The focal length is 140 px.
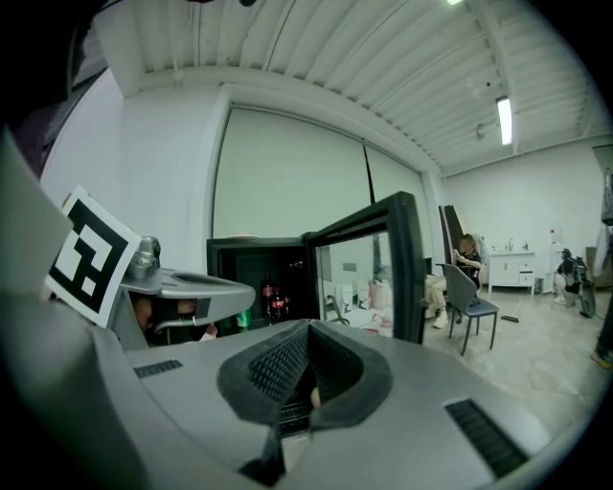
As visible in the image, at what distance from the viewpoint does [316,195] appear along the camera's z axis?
1429 millimetres

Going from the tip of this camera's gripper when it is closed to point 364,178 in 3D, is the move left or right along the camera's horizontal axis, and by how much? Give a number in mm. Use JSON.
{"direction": "right", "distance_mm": 747}

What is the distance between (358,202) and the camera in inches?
66.40

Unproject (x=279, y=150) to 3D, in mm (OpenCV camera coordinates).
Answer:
(-301, -947, 1281)

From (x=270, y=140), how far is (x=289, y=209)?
0.764 m

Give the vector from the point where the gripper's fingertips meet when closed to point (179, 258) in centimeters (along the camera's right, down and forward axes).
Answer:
(-84.2, 3.6, 65.2)

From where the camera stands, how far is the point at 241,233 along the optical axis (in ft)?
3.600

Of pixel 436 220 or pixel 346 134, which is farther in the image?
pixel 436 220

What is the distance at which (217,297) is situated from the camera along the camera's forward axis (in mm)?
117

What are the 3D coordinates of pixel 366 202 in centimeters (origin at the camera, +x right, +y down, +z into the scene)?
(73.3, -55.2, 175.0)

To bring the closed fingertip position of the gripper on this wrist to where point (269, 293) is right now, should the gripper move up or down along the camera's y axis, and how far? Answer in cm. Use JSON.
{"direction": "down", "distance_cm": 20.0}

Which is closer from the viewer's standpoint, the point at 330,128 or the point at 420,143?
the point at 330,128

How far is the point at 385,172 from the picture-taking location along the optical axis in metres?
1.997

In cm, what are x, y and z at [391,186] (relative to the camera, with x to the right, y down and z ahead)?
(129.8, -93.9, 202.2)

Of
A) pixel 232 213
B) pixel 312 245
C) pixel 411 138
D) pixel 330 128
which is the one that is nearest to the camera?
pixel 312 245

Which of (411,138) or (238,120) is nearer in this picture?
(238,120)

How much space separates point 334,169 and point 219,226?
53.16 inches

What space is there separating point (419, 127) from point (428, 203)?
5.113 feet

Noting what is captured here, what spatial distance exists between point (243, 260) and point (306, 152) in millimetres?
1318

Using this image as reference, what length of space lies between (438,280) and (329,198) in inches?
76.68

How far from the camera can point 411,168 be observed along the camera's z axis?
2451 millimetres

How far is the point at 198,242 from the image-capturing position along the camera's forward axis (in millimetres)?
793

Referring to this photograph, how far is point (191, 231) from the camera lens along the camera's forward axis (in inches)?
30.66

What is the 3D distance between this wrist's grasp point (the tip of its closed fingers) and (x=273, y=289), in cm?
68.2

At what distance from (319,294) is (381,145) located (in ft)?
8.452

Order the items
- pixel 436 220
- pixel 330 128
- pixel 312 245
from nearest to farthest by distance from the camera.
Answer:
pixel 312 245
pixel 330 128
pixel 436 220

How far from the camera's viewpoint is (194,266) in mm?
776
